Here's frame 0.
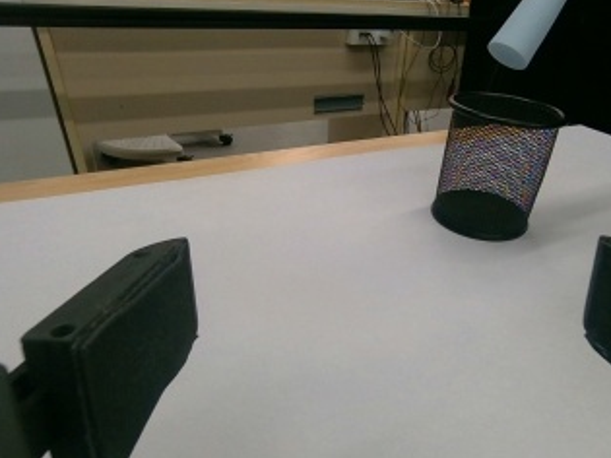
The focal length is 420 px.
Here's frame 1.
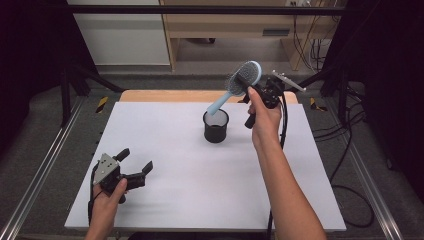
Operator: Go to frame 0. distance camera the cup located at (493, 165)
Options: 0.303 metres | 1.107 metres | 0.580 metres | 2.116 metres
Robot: 0.303 metres
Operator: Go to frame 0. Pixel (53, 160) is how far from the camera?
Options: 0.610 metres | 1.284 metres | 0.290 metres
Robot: 1.284 metres
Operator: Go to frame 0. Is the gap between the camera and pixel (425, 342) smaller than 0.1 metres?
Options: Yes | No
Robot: No
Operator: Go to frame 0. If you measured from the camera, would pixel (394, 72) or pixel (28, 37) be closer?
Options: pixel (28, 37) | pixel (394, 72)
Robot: pixel (28, 37)
